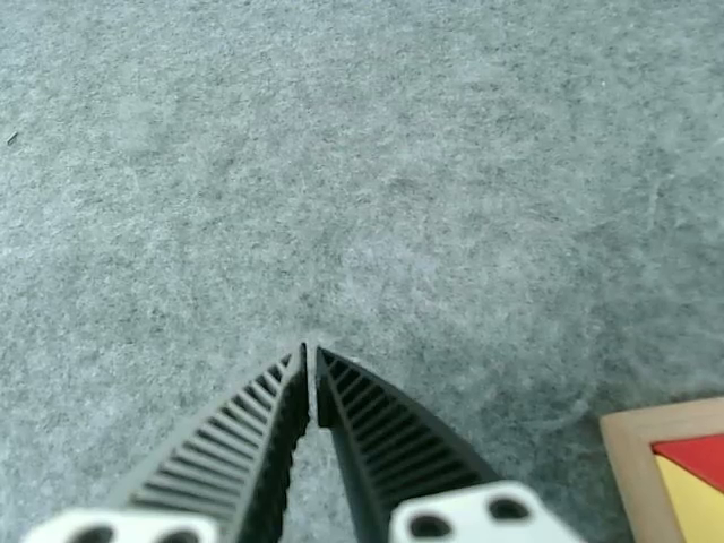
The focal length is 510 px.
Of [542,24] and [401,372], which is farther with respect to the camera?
[542,24]

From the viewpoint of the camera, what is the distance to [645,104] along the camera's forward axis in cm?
18.1

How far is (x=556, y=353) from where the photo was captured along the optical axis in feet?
0.505

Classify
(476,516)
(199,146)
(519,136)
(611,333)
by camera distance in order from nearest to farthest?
(476,516)
(611,333)
(519,136)
(199,146)

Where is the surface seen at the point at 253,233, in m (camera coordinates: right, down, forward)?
(-0.042, -0.017, 0.200)

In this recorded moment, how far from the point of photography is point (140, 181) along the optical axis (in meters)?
0.228

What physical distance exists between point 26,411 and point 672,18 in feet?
0.937

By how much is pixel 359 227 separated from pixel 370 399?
0.313 ft

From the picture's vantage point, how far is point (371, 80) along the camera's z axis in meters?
0.220

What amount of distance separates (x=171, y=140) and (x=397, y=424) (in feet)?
0.622

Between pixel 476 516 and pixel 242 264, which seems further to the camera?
pixel 242 264

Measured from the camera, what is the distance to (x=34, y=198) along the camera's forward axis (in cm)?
24.0

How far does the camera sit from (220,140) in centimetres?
22.6

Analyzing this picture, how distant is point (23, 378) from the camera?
19.9 cm

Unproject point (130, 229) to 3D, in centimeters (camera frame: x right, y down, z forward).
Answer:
(-9.8, -2.0, 21.7)

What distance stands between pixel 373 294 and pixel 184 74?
15.8 cm

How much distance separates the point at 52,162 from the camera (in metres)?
0.248

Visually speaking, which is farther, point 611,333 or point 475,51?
point 475,51

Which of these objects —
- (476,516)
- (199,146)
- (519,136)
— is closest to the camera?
(476,516)

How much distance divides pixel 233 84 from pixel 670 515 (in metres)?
0.232

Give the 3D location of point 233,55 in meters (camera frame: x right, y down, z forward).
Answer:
(-0.062, -0.107, 0.249)

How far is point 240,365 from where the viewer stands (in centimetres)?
17.7
